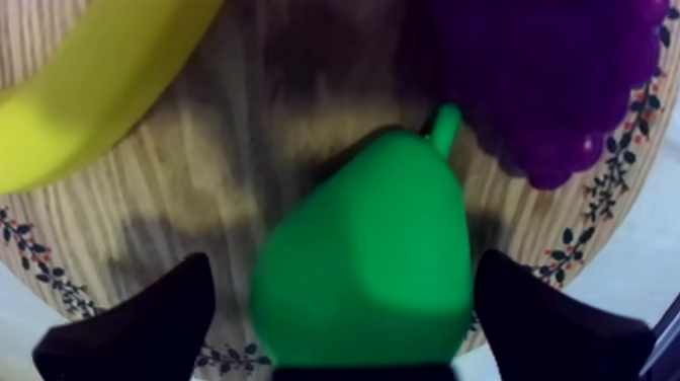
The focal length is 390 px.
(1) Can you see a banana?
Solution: yes
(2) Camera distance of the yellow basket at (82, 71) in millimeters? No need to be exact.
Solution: not visible
